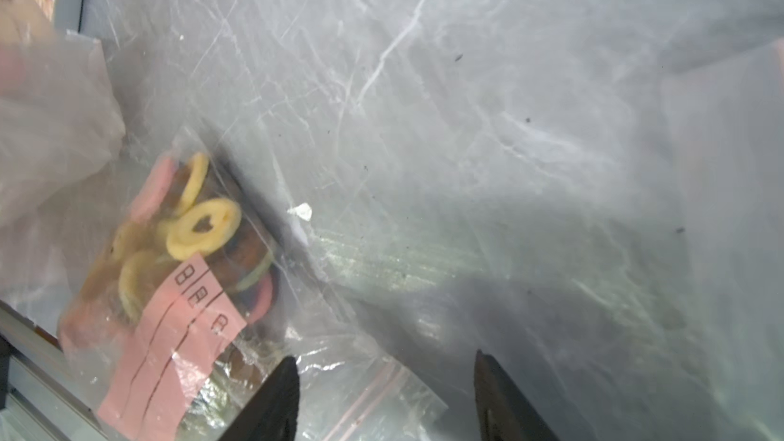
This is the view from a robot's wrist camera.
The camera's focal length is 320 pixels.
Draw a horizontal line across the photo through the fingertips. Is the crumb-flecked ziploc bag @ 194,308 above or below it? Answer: above
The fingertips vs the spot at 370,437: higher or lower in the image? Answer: higher
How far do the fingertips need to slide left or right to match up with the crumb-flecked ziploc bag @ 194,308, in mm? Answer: 72 mm to the left
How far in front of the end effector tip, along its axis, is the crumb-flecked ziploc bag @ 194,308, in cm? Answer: 2.4 cm
